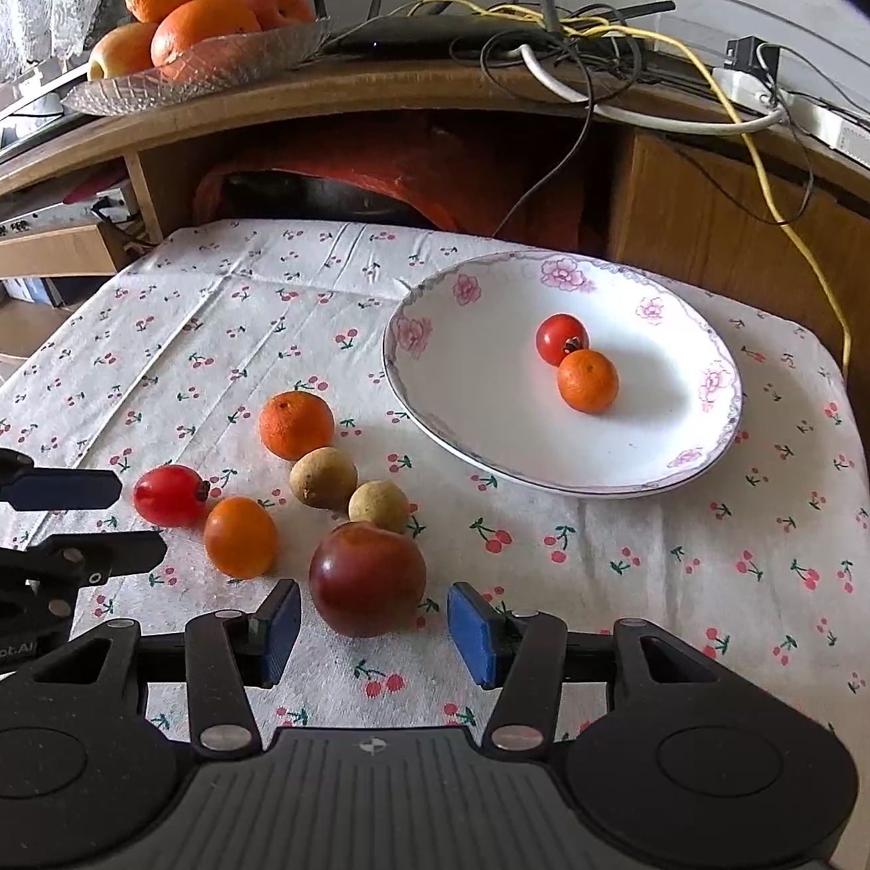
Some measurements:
Operator: In terms of real-world dimensions, which object is larger, the plum seen at 367,577 or the plate seen at 701,461?
Robot: the plate
Operator: Going by the photo, to move the plum seen at 367,577 to where the plate seen at 701,461 is, would you go right or left?
Robot: right
